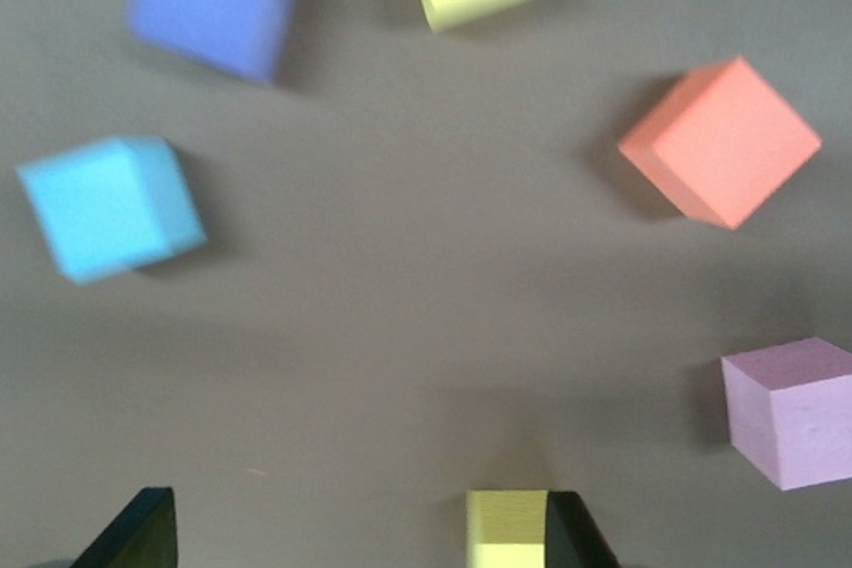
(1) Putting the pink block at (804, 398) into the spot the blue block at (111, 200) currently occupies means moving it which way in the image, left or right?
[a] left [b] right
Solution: [a]
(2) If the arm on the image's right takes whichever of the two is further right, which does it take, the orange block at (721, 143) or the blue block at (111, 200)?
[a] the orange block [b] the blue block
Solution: [a]
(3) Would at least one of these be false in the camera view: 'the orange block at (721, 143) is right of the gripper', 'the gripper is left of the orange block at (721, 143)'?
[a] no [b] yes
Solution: [a]
